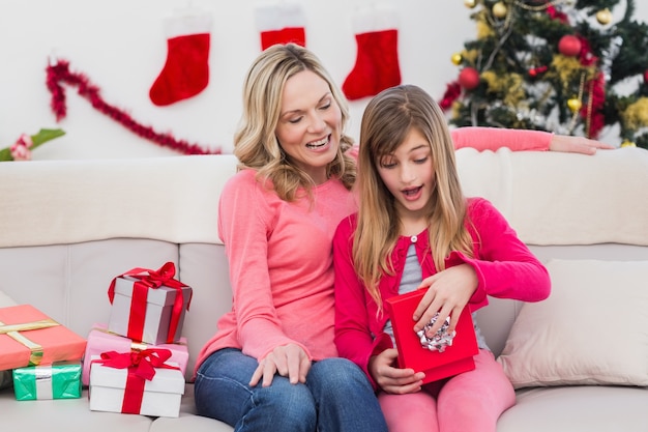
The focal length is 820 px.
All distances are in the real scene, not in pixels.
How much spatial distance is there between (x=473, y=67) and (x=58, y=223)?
1.81m

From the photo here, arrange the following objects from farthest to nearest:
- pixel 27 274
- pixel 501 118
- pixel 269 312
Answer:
pixel 501 118, pixel 27 274, pixel 269 312

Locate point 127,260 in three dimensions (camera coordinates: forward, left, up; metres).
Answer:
(2.29, 0.55, -0.12)

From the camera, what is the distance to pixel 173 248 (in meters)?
2.31

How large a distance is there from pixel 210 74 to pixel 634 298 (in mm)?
2250

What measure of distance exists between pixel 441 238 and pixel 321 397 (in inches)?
18.8

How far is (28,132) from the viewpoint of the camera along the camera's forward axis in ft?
11.8

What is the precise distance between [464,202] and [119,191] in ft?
3.34

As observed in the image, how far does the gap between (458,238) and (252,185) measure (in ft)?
1.65

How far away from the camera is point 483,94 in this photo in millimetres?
3328

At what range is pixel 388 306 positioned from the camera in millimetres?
1628

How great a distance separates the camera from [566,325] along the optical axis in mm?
1928

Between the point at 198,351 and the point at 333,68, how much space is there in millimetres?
1829

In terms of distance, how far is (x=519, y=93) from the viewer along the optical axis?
10.5 ft

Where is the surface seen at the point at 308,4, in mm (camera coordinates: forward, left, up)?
(3637, 66, 935)

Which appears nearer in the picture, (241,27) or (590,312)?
(590,312)

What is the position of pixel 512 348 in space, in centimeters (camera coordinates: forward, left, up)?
(199, -46, -32)

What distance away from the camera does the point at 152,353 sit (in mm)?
1883

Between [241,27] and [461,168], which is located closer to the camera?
[461,168]

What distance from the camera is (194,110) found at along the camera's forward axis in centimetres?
363

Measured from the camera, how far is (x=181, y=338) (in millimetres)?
2129

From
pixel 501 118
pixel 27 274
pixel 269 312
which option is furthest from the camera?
pixel 501 118
